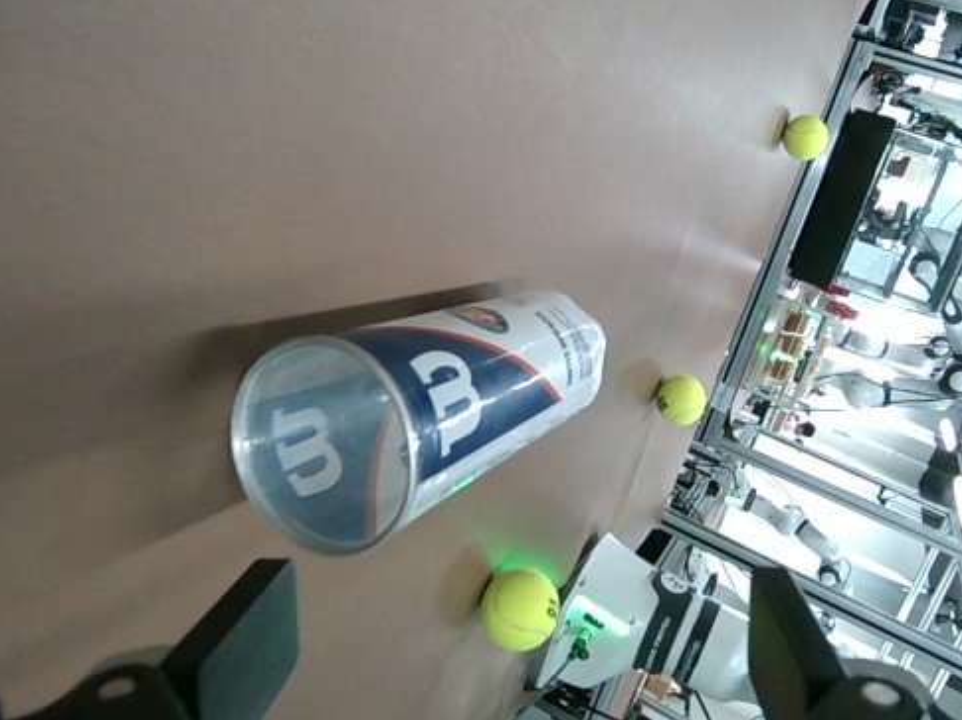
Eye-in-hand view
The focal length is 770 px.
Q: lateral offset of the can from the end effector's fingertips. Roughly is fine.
left by 4 centimetres
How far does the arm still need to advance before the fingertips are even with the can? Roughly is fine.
10 centimetres
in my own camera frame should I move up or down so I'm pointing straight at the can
up
